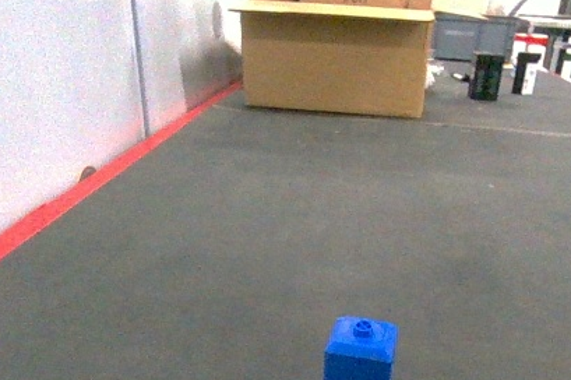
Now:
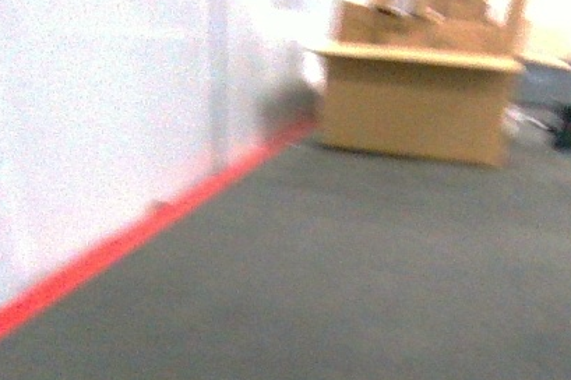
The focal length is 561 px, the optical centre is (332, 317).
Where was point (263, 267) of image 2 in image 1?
[199, 221]
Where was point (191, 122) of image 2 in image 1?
[113, 85]
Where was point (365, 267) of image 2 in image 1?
[297, 215]
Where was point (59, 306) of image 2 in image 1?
[0, 269]
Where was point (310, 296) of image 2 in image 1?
[247, 243]
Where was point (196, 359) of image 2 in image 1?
[143, 305]
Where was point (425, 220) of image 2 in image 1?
[352, 169]
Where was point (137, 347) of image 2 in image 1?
[84, 298]
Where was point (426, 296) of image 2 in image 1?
[357, 236]
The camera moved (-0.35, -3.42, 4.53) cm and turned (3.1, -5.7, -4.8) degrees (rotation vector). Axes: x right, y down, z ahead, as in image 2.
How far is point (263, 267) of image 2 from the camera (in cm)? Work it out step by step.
Match in image 1: (199, 221)
Lens distortion: small
With the camera's turn undone = (199, 221) rotated by (-3.1, 5.7, 4.8) degrees = (265, 245)
Parallax in y = 245 - 267 = -22 px
Pixels from centre = 245 - 317 = -72 px
Depth = (focal length * move down - pixels from centre * move ahead) / parallax = (561 * (-3.42) - (-72) * 4.53) / (-22) = (-1918.62 - (-326.16)) / (-22) = -1592.46 / (-22) = 72.4 cm
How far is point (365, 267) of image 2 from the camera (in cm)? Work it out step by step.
Match in image 1: (297, 215)
Lens distortion: small
With the camera's turn undone = (297, 215) rotated by (-3.1, 5.7, 4.8) degrees = (360, 246)
Parallax in y = 246 - 267 = -21 px
Pixels from centre = 246 - 317 = -71 px
Depth = (focal length * move down - pixels from centre * move ahead) / parallax = (561 * (-3.42) - (-71) * 4.53) / (-21) = (-1918.62 - (-321.63)) / (-21) = -1596.99 / (-21) = 76.0 cm
